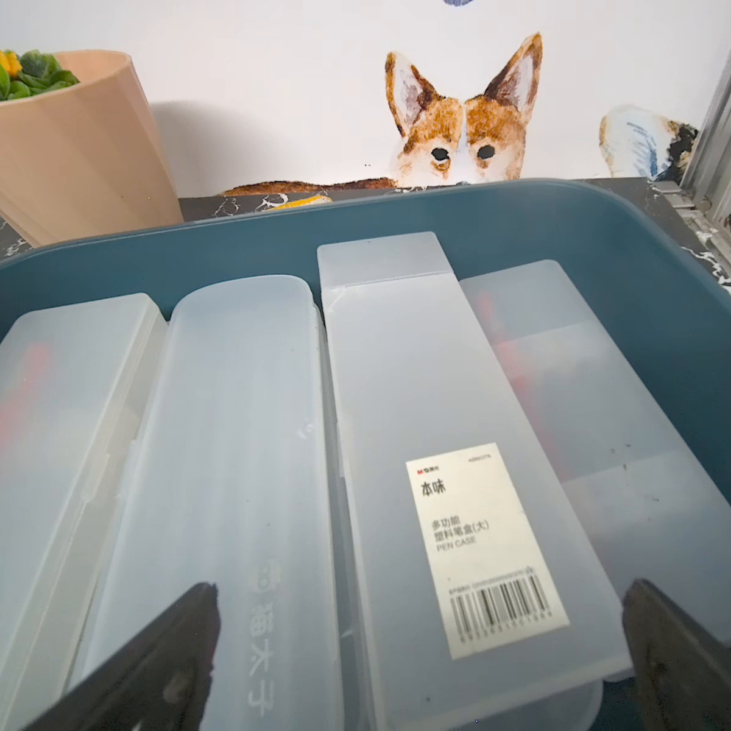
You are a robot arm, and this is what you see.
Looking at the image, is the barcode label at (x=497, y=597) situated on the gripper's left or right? right
